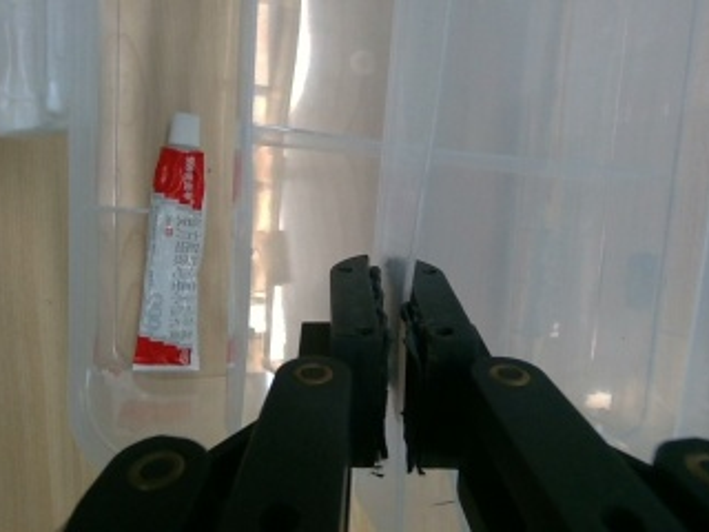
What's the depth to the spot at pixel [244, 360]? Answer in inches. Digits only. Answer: 10.5
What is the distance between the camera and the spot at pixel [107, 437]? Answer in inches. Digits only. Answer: 9.8
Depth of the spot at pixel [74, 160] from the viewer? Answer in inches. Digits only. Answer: 8.8
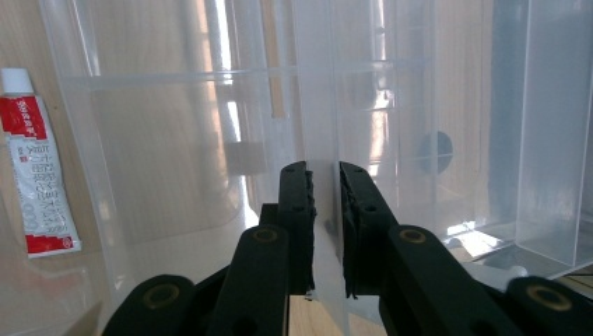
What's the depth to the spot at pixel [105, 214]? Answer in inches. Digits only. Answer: 9.0
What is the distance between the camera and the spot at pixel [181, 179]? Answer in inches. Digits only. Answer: 9.3
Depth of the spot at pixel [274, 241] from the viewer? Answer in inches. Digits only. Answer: 2.8
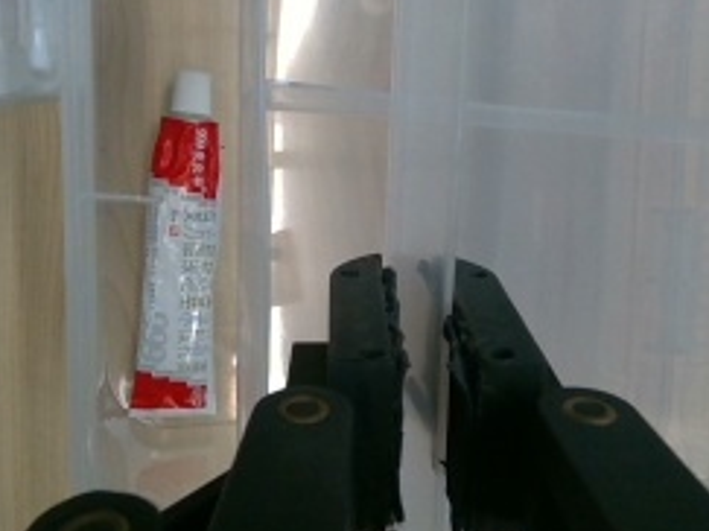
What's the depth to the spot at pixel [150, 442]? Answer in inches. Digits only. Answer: 10.1
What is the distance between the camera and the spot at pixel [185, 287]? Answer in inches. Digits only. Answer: 9.1
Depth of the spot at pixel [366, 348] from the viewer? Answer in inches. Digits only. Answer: 3.4
